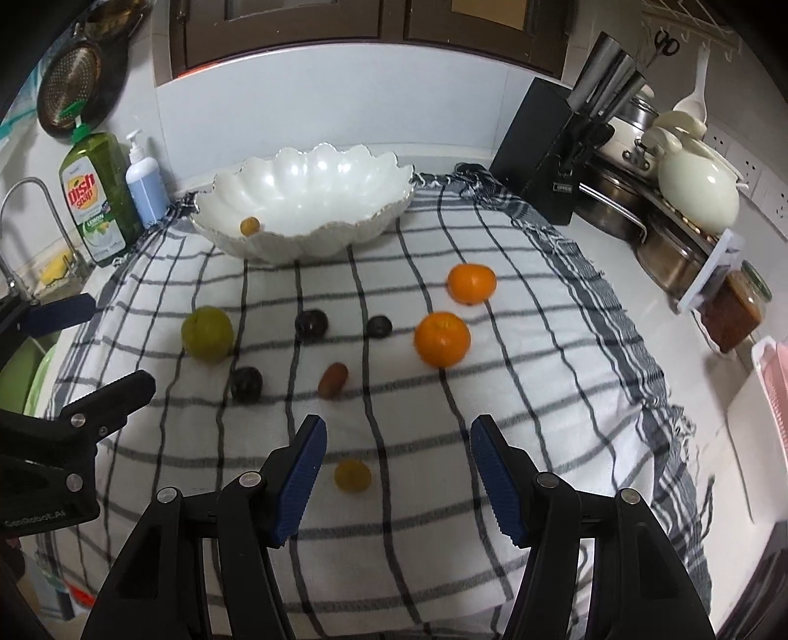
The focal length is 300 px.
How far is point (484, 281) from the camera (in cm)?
26.6
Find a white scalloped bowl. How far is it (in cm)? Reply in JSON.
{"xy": [306, 173], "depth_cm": 40.7}
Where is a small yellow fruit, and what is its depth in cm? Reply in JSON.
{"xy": [352, 475], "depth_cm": 17.2}
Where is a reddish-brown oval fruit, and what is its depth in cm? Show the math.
Location: (333, 380)
Endpoints: (324, 399), (342, 363)
Size in pixels = √((342 - 324)² + (399 - 363)²) = 40 px
True size ≈ 3.0 cm
Depth = focal length × true size / size in pixels = 300 × 3.0 / 40 = 22.5 cm
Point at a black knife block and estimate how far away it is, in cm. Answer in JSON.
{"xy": [547, 153], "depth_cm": 33.5}
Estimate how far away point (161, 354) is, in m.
0.23
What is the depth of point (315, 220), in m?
0.36
